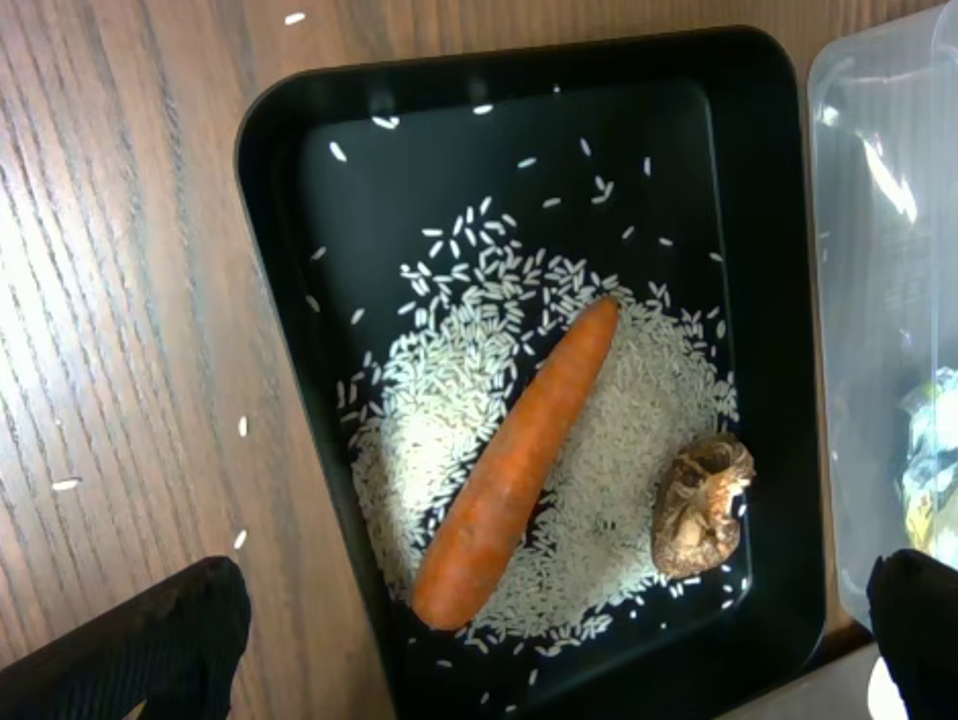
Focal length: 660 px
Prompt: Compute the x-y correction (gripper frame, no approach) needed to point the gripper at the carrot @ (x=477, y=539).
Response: To center the carrot @ (x=477, y=539) on the tool axis, the gripper moves 2.9 centimetres to the left and 9.0 centimetres down.

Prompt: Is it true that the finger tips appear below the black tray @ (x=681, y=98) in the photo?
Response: Yes.

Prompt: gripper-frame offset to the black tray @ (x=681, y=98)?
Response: Go 4.7 centimetres to the right, 4.8 centimetres up and 20.4 centimetres forward.

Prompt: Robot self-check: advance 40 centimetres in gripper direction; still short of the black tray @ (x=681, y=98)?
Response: No

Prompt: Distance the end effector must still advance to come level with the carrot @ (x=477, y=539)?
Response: Something like 11.1 centimetres.

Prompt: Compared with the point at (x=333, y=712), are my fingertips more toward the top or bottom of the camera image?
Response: The fingertips are nearer the top of the camera image than the point at (x=333, y=712).

